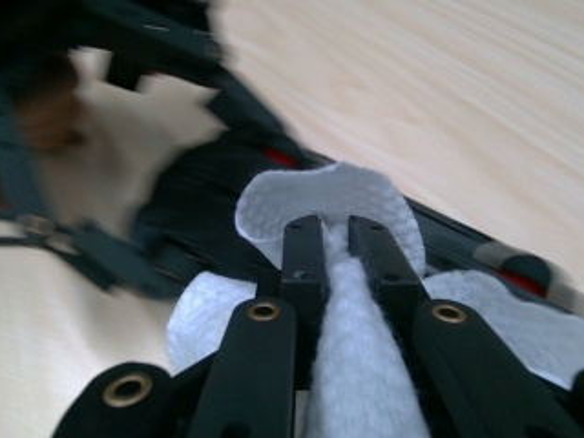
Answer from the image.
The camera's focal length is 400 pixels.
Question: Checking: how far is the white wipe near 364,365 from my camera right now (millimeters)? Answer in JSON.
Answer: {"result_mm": 63}

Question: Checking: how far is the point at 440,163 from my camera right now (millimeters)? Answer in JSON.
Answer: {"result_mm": 184}

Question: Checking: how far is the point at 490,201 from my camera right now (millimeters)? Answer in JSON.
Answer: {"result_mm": 170}

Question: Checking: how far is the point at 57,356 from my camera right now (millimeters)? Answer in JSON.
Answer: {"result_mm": 140}

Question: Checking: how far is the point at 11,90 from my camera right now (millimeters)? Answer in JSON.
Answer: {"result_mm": 115}

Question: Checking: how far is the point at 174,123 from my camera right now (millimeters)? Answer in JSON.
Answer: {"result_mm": 209}

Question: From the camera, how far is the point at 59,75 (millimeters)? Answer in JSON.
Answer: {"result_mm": 154}

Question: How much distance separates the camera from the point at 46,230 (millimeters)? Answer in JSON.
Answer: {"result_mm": 110}

